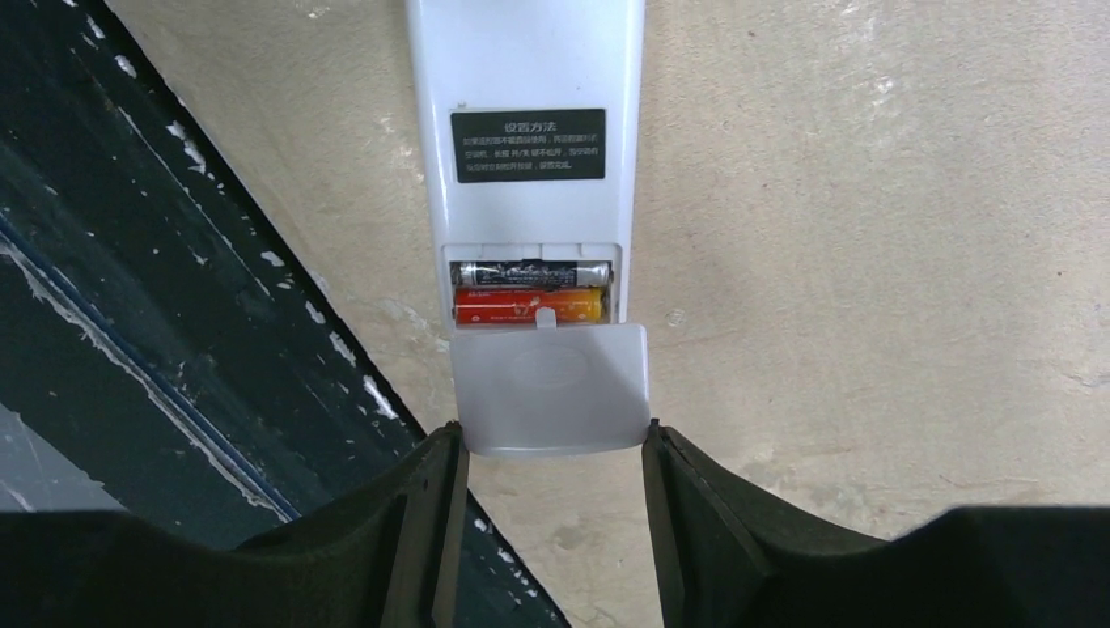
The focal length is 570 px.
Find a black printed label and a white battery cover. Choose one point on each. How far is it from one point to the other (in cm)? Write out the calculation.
Black printed label: pixel (528, 145), depth ≈ 13.8 cm
White battery cover: pixel (550, 385), depth ≈ 13.9 cm
Offset in the image plane ≈ 5.8 cm
Depth offset = 13.9 − 13.8 = 0.1 cm
Straight-line distance = √(offset in the image plane² + depth offset²) = √(5.8² + 0.1²) = 5.8 cm
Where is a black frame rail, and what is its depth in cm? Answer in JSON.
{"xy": [157, 301], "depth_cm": 17.2}
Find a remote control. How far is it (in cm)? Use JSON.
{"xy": [524, 79], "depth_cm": 13.0}
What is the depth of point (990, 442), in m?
0.213
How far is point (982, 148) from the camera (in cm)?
15.8
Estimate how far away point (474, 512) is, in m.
0.222
